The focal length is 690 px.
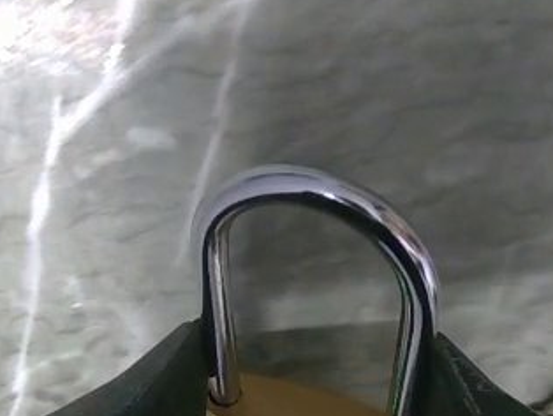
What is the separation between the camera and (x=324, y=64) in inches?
5.19

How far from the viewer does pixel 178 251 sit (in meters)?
0.15

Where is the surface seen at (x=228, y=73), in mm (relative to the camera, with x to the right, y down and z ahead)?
(-9, -25, 133)

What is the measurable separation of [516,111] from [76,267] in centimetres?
10.0

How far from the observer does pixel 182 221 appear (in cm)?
15.0

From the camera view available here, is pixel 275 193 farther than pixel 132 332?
No

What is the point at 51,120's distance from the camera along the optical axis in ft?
0.45

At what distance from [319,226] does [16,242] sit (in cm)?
6.4

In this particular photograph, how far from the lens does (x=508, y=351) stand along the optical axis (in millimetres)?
172

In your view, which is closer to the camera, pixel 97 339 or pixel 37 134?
pixel 37 134

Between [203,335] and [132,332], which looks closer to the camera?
[203,335]

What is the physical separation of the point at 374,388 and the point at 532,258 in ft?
0.18

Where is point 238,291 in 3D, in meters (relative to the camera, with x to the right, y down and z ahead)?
(-0.008, 0.019, 0.160)

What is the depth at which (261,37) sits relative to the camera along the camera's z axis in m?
0.13

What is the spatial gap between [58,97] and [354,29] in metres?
0.06

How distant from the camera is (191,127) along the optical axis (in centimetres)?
13.9

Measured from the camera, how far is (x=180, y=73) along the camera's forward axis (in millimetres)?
133

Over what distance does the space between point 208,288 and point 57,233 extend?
0.04m

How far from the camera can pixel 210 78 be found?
13.3 cm

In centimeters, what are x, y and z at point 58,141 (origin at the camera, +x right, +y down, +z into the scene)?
(-4.2, -1.3, 14.0)

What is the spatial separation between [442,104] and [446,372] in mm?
54
